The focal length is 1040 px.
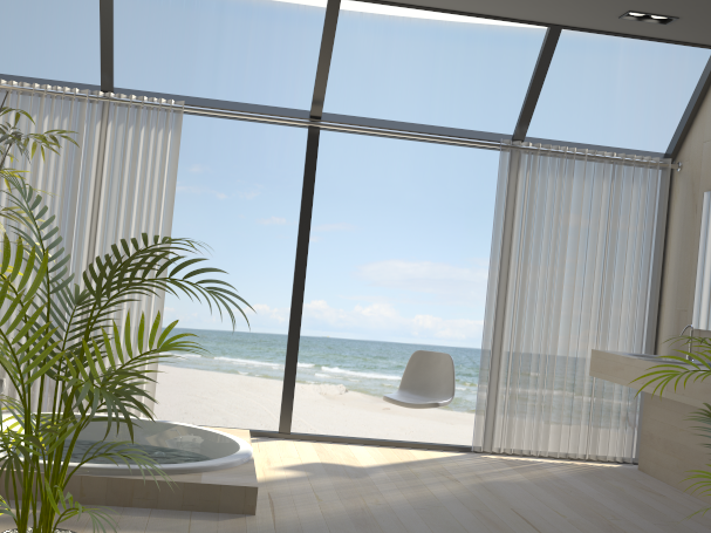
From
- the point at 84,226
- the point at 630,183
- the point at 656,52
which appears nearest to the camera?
the point at 84,226

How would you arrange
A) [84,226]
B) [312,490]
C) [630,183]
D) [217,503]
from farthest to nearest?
1. [630,183]
2. [84,226]
3. [312,490]
4. [217,503]

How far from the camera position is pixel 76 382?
3.01 meters

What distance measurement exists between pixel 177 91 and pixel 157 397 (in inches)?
193

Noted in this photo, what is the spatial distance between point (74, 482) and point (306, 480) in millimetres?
1379

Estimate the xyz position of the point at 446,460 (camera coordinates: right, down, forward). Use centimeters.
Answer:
(58, 122, 652)

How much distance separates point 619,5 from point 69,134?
3.40m

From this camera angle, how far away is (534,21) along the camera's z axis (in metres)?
6.32

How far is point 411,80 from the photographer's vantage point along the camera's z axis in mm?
17199

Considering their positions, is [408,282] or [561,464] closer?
[561,464]

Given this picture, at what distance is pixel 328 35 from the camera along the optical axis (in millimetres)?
6373

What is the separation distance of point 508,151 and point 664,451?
2167 millimetres

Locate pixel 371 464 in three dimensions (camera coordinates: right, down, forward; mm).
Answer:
(98, 1173, 6142)

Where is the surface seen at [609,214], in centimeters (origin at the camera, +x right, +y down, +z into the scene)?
(172, -35, 696)

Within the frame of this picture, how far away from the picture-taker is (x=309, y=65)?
56.2 ft

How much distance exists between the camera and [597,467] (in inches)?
268

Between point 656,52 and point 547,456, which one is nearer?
point 547,456

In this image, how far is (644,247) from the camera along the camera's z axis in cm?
701

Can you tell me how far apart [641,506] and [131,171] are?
3654 mm

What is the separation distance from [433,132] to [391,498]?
8.77ft

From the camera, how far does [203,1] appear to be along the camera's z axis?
16791mm

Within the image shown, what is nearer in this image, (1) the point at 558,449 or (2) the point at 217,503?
(2) the point at 217,503

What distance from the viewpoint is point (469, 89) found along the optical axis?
17.2 meters
